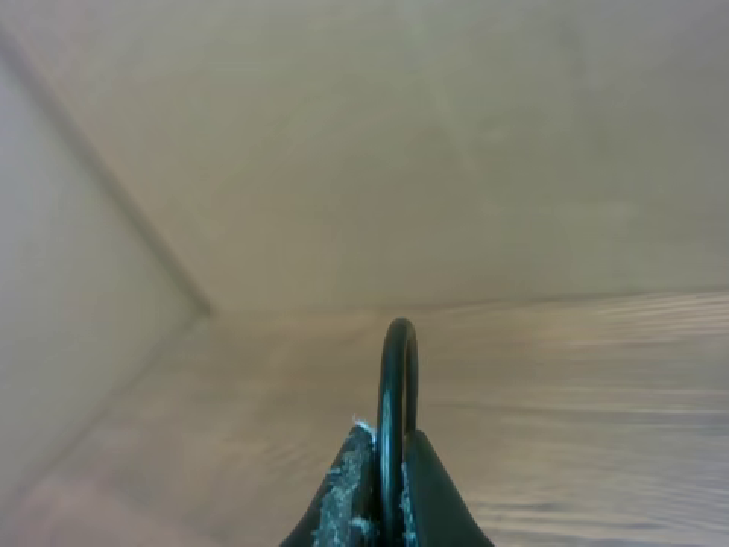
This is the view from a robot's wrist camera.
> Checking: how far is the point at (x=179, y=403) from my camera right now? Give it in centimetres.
About 84.1 centimetres.
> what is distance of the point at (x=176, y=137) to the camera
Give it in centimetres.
It's 76.5 centimetres away.
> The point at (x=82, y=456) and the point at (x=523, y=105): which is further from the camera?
Looks like the point at (x=82, y=456).
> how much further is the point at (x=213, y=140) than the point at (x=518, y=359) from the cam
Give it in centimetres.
19.0 centimetres, approximately.
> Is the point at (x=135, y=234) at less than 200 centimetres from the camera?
Yes
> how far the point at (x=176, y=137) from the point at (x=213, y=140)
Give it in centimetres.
My estimate is 7.8 centimetres.
